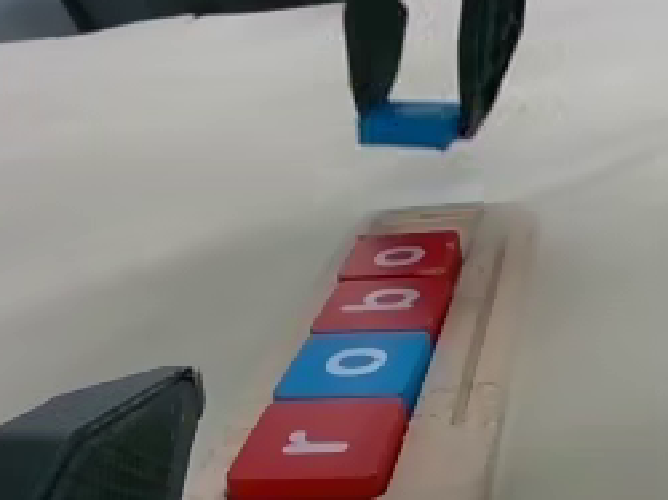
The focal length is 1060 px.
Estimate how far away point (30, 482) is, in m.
0.069
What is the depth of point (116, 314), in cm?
34.1
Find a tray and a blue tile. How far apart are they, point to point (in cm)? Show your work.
Tray: at (471, 402), depth ≈ 24.6 cm
Blue tile: at (407, 124), depth ≈ 37.7 cm
Difference across the image ≈ 9.5 cm
Depth difference = 37.7 − 24.6 = 13.1 cm
Straight-line distance = √(difference across the image² + depth difference²) = √(9.5² + 13.1²) = 16.2 cm
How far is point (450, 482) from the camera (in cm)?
21.7
